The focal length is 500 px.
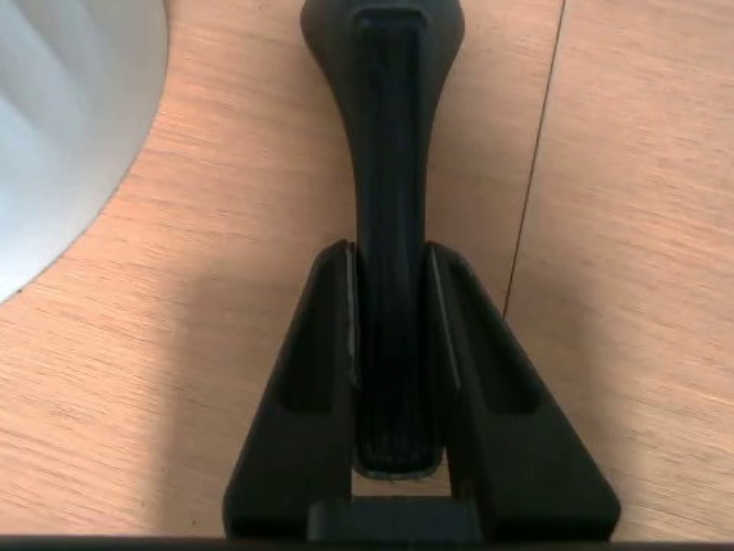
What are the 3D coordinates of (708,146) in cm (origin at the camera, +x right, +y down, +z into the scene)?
(10.4, -3.9, 15.3)

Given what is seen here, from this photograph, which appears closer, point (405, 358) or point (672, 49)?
point (405, 358)

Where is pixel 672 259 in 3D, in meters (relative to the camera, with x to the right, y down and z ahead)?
(0.091, -0.005, 0.150)

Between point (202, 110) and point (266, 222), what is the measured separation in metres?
0.043

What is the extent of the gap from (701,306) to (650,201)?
0.034m

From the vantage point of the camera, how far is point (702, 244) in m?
0.150

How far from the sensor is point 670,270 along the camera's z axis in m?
0.149

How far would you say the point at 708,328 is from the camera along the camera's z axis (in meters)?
0.146

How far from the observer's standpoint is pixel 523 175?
0.153 meters

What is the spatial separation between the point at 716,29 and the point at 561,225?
81 mm

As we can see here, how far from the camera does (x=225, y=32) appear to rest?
15.9 centimetres

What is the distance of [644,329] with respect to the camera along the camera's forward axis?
147mm

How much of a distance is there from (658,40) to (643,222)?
2.31 inches

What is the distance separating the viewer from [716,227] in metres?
0.150

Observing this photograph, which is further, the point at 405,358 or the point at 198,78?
the point at 198,78

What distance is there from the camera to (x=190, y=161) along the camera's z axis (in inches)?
5.96

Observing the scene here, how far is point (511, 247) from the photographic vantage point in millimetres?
151

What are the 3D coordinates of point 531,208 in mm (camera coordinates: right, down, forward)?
(50, -20, 152)

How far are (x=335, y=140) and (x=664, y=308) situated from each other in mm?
110

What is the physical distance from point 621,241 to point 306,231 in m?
0.094
